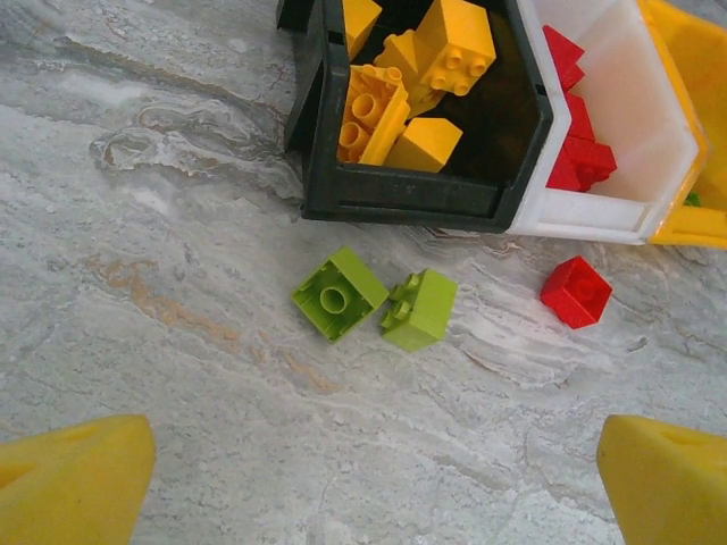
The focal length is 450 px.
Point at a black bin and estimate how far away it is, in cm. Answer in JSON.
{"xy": [503, 116], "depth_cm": 24.6}
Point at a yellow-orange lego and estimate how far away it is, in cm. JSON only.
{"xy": [425, 147], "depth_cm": 24.3}
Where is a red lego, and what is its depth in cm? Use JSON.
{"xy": [576, 292], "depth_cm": 27.0}
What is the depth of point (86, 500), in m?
0.07
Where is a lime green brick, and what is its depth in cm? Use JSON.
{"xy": [339, 295], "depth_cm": 20.7}
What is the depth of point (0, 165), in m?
0.19
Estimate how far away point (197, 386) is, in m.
0.19
